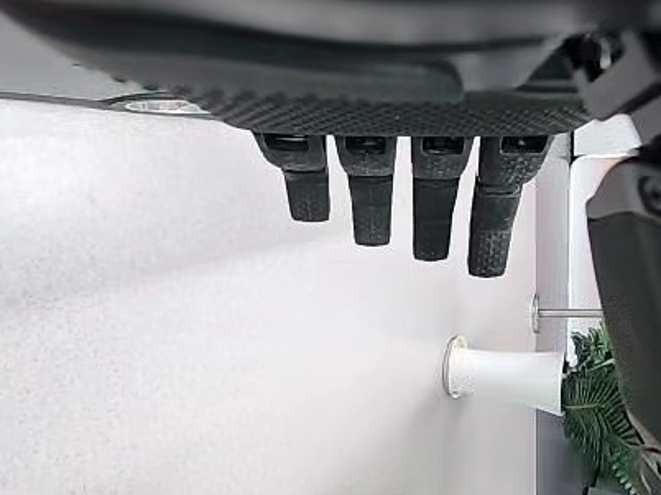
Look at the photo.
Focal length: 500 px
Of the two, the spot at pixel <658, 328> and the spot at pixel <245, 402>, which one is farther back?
the spot at pixel <245, 402>

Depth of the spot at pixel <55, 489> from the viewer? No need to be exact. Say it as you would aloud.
seventy-one centimetres

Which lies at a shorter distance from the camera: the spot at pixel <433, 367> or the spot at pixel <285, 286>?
the spot at pixel <285, 286>

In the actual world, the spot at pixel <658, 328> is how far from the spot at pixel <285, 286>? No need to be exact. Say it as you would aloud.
one hundred ten centimetres

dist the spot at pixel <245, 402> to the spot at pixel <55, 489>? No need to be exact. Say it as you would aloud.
thirty-eight centimetres

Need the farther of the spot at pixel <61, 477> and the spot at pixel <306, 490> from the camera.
the spot at pixel <306, 490>

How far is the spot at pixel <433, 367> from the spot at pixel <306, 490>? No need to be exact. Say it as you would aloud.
eighty-four centimetres

